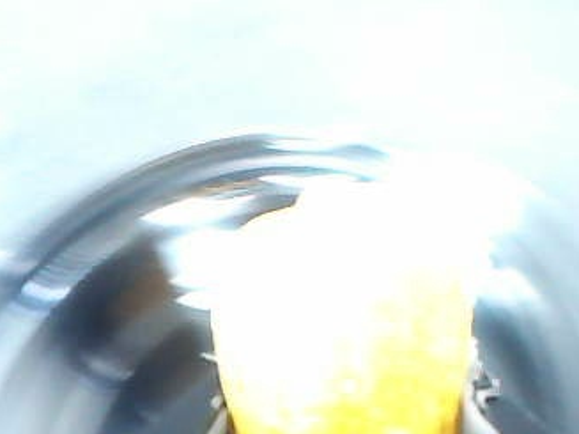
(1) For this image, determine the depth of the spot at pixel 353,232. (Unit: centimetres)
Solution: Depth: 11 centimetres.
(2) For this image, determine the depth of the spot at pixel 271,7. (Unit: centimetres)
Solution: Depth: 50 centimetres.
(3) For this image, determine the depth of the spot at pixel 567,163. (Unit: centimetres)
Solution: Depth: 44 centimetres.
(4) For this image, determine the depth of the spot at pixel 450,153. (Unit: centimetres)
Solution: Depth: 45 centimetres.
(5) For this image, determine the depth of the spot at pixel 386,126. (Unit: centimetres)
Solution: Depth: 46 centimetres.
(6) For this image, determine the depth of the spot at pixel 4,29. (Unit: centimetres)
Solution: Depth: 51 centimetres.
